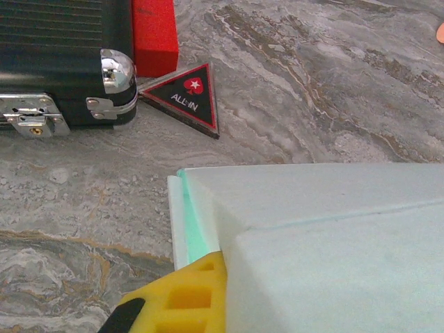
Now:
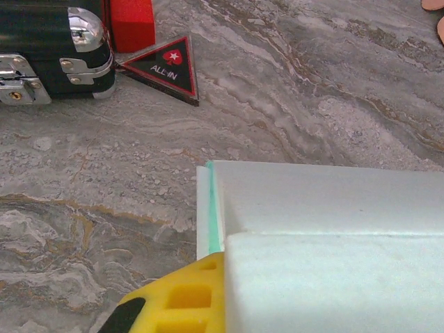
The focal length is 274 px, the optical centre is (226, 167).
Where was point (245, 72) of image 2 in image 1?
[264, 103]
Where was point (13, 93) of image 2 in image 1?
[34, 129]
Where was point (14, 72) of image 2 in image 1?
[37, 110]
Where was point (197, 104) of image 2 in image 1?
[217, 137]
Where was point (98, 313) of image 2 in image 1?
out of view
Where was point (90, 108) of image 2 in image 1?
[107, 138]
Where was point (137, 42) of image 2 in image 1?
[158, 68]
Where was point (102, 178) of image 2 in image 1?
[120, 215]
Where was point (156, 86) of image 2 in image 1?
[176, 116]
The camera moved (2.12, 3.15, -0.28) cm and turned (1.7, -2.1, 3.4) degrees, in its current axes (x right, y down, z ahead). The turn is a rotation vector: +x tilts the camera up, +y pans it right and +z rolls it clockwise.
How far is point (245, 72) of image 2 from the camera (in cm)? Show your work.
In image 1: (264, 103)
Lens distortion: small
With the camera's turn undone = (264, 103) rotated by (-1.7, 2.1, -3.4) degrees = (270, 109)
Parallax in y = 109 - 72 = 37 px
Pixels from centre = 109 - 167 = -58 px
Depth = (focal length × move down - pixels from centre × move ahead) / parallax = (274 × 3.15 - (-58) × (-0.28)) / 37 = (863.1 - 16.24) / 37 = 846.86 / 37 = 22.9 cm
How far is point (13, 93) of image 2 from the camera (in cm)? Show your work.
In image 1: (34, 129)
Lens distortion: small
With the camera's turn undone = (34, 129) rotated by (-1.7, 2.1, -3.4) degrees = (48, 149)
Parallax in y = 149 - 93 = 56 px
Pixels from centre = 149 - 167 = -18 px
Depth = (focal length × move down - pixels from centre × move ahead) / parallax = (274 × 3.15 - (-18) × (-0.28)) / 56 = (863.1 - 5.04) / 56 = 858.06 / 56 = 15.3 cm
